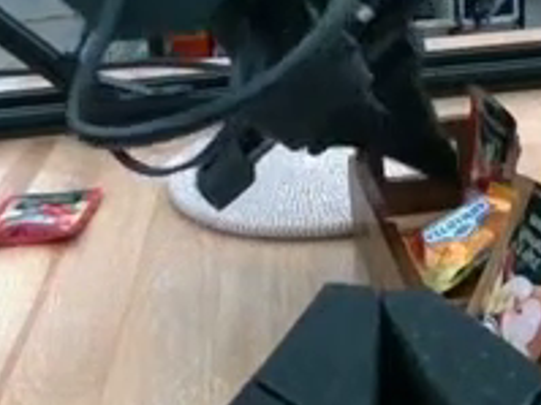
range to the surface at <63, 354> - 42.1 centimeters
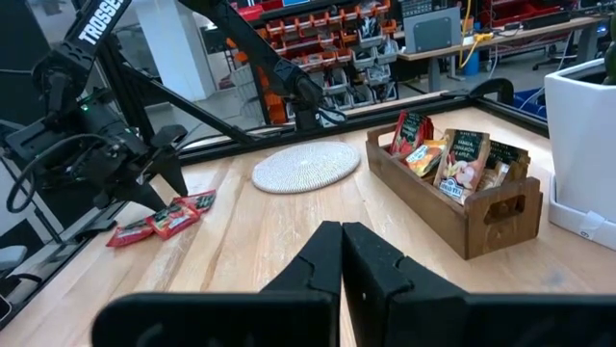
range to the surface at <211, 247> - 39.9 centimeters
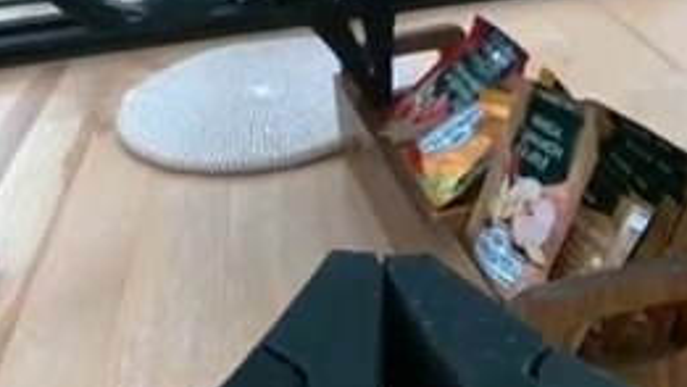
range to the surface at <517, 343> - 7.9 centimeters
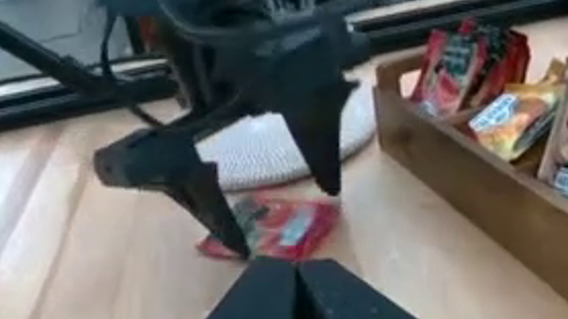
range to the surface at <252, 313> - 8.0 centimeters
